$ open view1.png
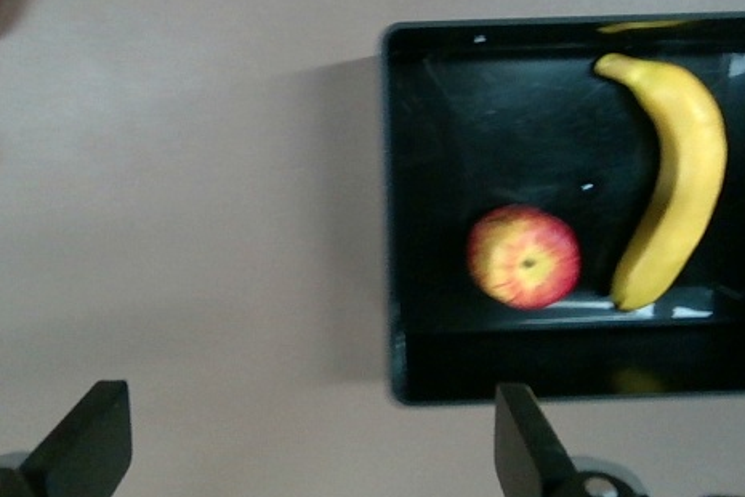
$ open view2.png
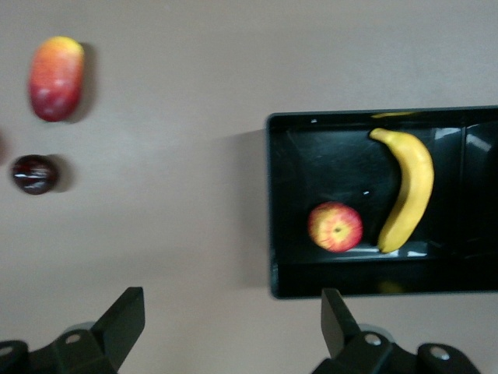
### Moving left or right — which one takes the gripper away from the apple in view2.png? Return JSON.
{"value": "left"}

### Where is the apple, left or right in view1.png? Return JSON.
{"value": "right"}

